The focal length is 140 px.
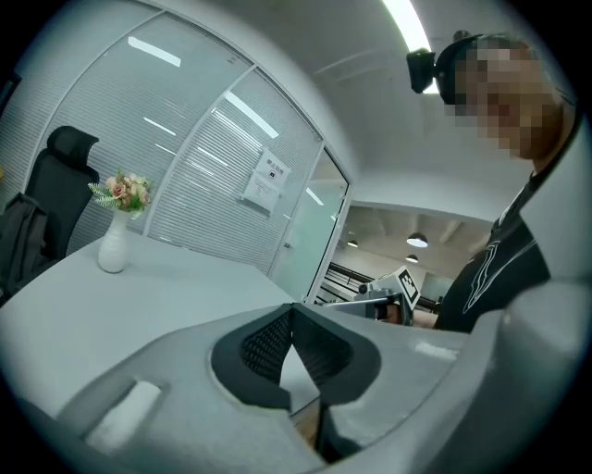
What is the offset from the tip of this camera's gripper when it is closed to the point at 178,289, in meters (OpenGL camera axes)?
(-0.425, -0.142, -0.286)

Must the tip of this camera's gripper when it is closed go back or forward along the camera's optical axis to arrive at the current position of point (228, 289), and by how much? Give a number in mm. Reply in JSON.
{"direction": "forward", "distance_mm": 476}

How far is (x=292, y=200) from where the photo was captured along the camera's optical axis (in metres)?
1.430

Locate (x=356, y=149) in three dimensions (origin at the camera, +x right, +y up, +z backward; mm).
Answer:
(1119, 1544, -2163)

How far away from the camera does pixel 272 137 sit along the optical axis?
43.75 inches

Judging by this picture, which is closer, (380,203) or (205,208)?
(205,208)

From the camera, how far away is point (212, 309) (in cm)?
39.6

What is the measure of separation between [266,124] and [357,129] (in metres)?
1.971

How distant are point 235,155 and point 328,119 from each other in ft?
4.812

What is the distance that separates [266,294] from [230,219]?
649 millimetres

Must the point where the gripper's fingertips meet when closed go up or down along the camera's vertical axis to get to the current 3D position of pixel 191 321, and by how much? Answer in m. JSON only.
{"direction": "down", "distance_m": 0.187}

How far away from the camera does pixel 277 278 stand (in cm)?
161.3

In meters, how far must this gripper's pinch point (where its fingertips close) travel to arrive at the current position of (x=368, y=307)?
0.123

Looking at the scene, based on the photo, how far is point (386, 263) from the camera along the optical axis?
4242mm

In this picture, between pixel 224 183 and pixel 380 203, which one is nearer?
pixel 224 183

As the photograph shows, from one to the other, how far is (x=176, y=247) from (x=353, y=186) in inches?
101.05

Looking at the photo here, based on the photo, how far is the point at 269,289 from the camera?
2.631ft

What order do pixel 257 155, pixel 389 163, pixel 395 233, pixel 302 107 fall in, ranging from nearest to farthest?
pixel 257 155 → pixel 302 107 → pixel 389 163 → pixel 395 233

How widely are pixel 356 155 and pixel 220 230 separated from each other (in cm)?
249.3

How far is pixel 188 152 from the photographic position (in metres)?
0.714

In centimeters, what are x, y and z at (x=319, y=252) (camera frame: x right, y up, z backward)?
(38.2, -26.3, -209.3)

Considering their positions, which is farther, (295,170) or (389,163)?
(389,163)

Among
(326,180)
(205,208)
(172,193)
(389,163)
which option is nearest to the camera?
(172,193)

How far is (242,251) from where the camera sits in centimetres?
115.6

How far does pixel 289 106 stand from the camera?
44.76 inches

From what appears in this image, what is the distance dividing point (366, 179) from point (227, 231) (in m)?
2.474

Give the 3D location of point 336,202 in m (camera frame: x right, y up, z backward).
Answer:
(0.669, 0.527, -2.154)
